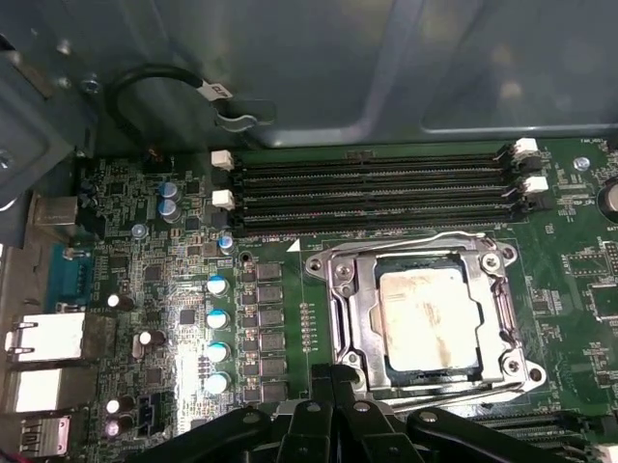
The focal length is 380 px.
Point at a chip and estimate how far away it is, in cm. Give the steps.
Position in the image: (271, 341)
Edges: (260, 341), (284, 341)
Size in pixels = 284 - 260 = 24 px
Actual size ~ 1.0 cm
Depth = focal length * actual size / size in pixels = 380 * 1.0 / 24 = 15.8 cm
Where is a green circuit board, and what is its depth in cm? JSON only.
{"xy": [563, 277], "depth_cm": 18.4}
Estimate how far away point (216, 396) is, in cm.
16.2
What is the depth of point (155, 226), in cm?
18.3
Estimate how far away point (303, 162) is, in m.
0.19
